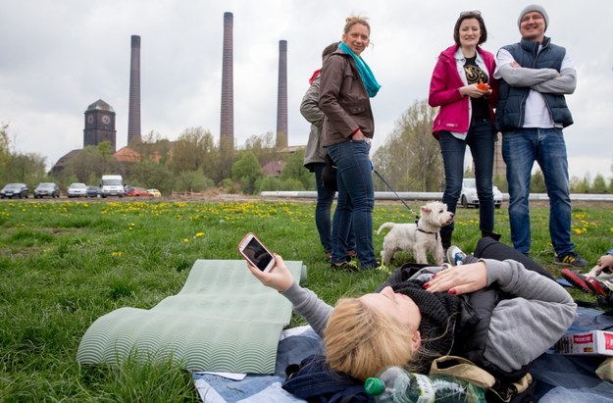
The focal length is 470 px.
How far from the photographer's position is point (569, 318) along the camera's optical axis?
214 cm

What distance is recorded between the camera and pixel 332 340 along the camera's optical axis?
71.2 inches

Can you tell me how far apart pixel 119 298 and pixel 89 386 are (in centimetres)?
154

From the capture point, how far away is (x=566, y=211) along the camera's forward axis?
4668mm

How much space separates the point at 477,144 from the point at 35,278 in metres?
4.33

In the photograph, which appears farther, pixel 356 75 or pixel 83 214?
pixel 83 214

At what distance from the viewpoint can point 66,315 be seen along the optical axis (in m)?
2.96

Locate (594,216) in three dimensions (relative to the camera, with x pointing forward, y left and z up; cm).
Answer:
(1094, -676, -34)

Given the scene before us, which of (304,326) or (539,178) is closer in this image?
(304,326)

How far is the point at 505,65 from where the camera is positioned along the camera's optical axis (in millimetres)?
4711

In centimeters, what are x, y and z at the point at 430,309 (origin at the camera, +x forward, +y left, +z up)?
(201, -53, -46)

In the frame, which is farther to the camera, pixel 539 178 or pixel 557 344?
pixel 539 178

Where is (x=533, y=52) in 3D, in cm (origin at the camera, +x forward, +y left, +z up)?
(488, -237, 156)

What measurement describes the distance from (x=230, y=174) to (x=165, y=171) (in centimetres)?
1411

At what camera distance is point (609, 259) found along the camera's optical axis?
3.19m

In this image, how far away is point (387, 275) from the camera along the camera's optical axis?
4.09 meters

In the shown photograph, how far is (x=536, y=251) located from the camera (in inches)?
210

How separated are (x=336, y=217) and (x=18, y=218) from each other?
736 centimetres

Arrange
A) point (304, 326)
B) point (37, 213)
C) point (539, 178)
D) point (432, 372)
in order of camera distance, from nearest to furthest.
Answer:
point (432, 372) → point (304, 326) → point (37, 213) → point (539, 178)

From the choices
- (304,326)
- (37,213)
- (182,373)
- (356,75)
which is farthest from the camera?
(37,213)

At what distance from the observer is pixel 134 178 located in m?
44.9

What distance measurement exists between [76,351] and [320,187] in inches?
121

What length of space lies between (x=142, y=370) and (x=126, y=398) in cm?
17
